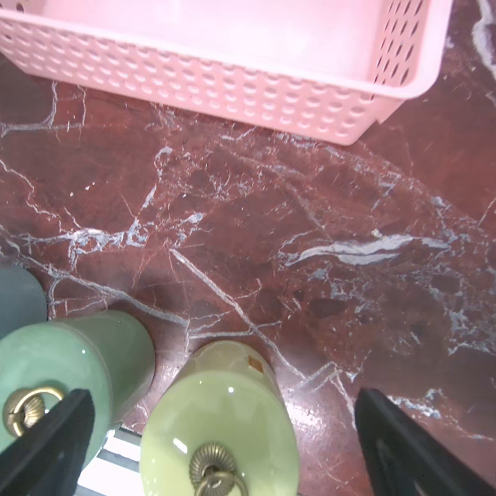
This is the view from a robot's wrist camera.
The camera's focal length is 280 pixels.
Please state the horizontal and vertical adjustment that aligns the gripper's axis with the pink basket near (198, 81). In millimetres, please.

19 mm to the left, 96 mm up

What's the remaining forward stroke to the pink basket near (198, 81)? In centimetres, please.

approximately 16.4 cm

